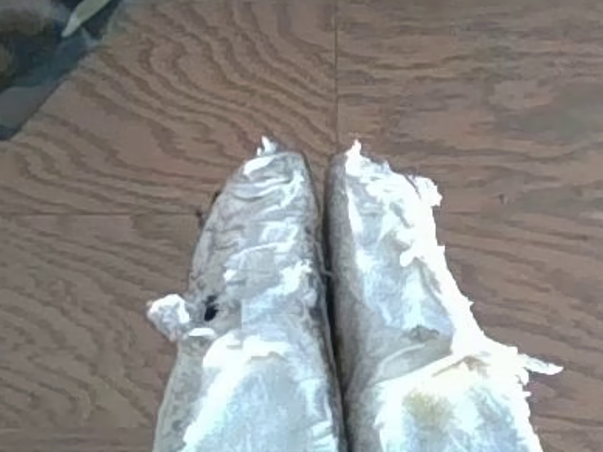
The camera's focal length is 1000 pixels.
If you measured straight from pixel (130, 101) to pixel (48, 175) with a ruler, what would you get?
6.8 centimeters.
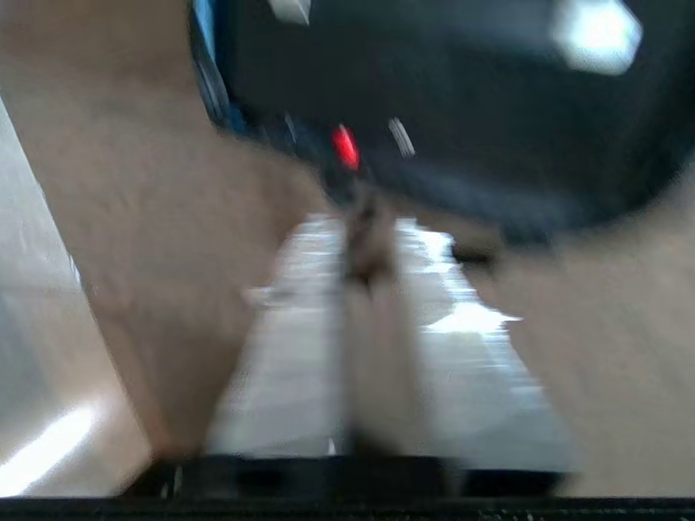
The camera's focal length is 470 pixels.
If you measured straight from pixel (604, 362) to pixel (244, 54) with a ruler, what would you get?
42.7 centimeters.
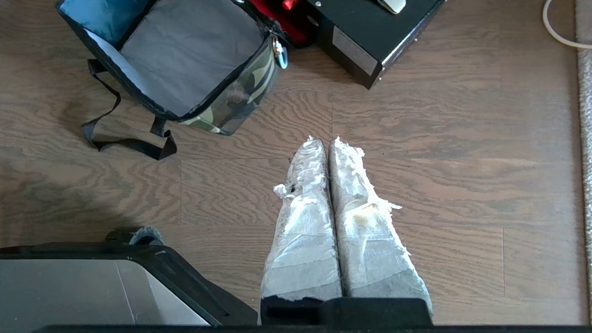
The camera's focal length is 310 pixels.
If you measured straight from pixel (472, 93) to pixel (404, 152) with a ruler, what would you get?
17.1 centimeters.
